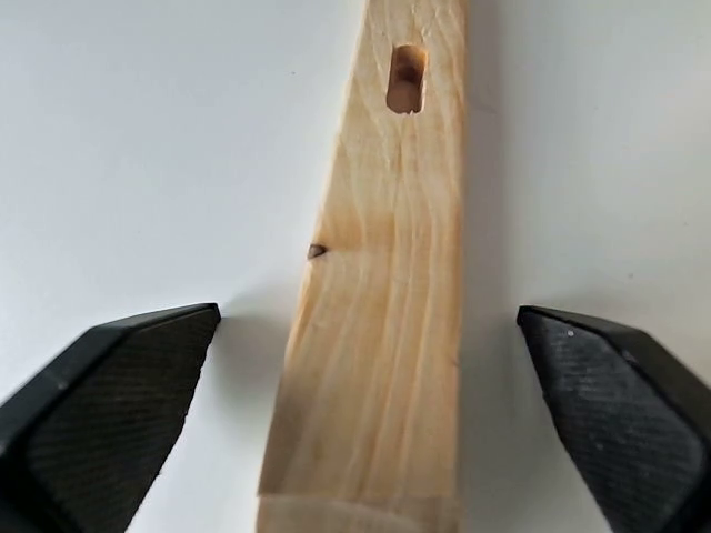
- the surface at (316, 452)-to-surface at (347, 123) depth gap: 3.1 cm
- the surface at (198, 239) camera distance: 10.3 cm
- the surface at (320, 361) range from camera: 7.0 cm
- the surface at (380, 488) observed depth: 6.2 cm
- the surface at (370, 200) z distance from camera: 8.3 cm
